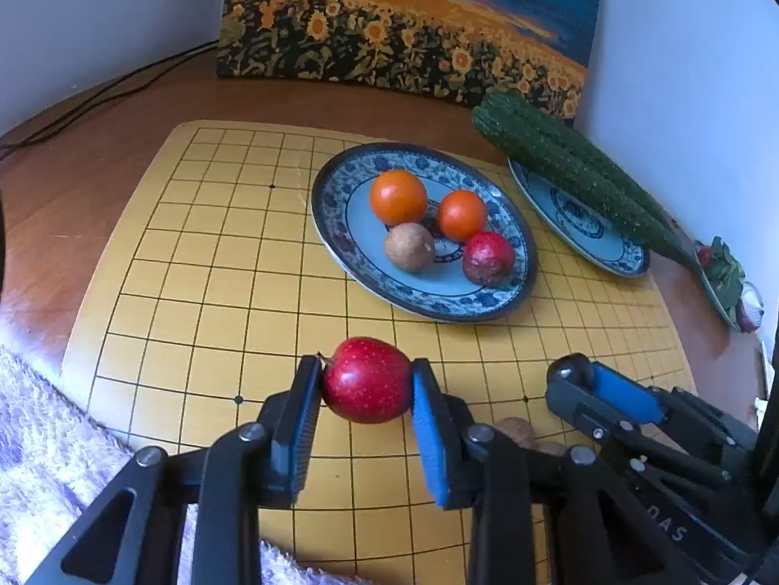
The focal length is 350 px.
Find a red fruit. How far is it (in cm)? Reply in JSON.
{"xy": [368, 385], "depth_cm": 10.5}
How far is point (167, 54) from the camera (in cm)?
30.1
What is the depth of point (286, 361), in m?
0.146
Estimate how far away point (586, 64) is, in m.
0.356
